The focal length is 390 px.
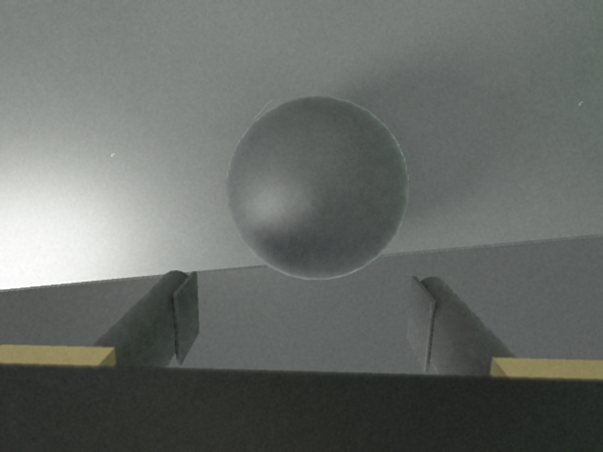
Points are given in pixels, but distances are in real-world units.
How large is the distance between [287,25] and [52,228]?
14.4 cm

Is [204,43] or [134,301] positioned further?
[134,301]

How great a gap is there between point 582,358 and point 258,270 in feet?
3.216

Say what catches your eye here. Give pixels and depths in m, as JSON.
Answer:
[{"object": "ball", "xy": [317, 187], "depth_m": 0.113}]

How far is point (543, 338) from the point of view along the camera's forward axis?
113.8cm

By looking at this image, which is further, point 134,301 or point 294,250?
point 134,301

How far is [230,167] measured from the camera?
0.438ft

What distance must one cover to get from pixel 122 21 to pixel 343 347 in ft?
3.644

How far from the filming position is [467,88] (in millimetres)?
169

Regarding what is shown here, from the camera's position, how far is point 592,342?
113.5cm

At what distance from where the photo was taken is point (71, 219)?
0.187m

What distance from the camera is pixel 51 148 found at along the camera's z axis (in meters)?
0.180

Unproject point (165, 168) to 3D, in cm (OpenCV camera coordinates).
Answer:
(-6.3, -2.7, 18.0)

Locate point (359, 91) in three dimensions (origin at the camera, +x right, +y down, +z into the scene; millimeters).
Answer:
(25, -58, 171)

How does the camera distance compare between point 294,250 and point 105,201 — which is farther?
point 105,201

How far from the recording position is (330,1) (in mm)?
164

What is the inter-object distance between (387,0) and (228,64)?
72mm

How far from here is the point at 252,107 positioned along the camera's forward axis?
0.569 feet
